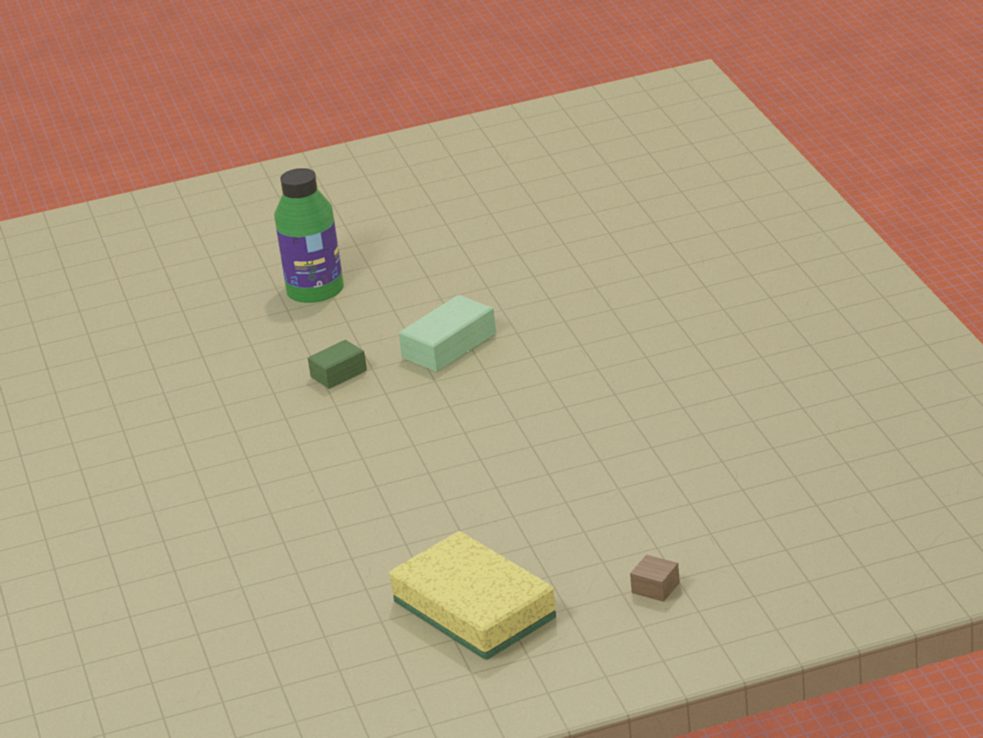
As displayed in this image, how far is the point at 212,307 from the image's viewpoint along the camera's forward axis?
2286 mm

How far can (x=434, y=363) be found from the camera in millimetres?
2154

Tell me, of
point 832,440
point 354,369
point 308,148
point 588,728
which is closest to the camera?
point 588,728

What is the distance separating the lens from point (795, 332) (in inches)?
84.90

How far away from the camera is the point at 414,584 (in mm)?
1870

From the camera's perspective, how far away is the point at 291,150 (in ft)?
13.22

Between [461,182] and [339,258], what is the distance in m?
0.20

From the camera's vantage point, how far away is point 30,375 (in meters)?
2.22

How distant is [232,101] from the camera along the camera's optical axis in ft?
13.76

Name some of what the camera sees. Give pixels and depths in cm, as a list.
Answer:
- sponge [473, 594]: 185.3 cm

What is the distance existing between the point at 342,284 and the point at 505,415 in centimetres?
26.2

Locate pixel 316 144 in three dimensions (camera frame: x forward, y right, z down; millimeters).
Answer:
(4037, -264, -338)

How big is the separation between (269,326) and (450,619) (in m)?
0.48

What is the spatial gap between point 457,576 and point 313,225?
1.534 feet

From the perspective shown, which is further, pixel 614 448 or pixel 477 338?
pixel 477 338

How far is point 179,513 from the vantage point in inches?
79.66

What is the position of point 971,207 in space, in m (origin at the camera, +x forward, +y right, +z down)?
(3.673, 0.659, -0.221)

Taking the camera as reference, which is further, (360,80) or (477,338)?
(360,80)
